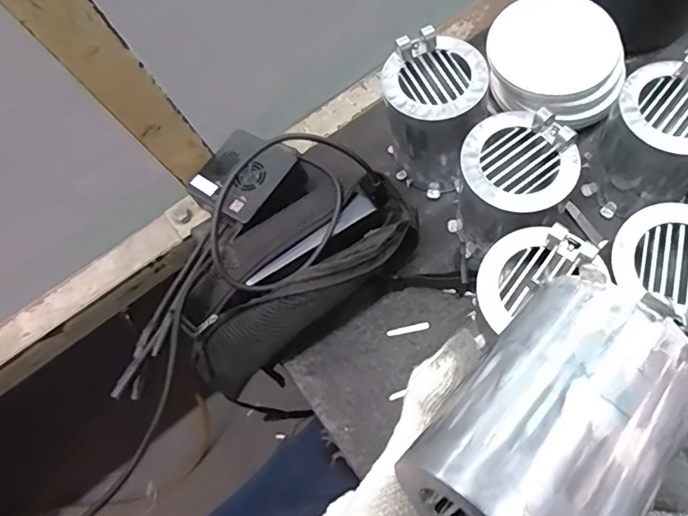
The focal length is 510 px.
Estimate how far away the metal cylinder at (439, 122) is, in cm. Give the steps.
Endpoints: (431, 27), (432, 195)
Actual size ≈ 15.1 cm
Size in pixels = √((432 - 431)² + (195 - 27)²) = 168 px
Distance from the camera = focal length × actual size / size in pixels = 510 × 15.1 / 168 = 45.8 cm
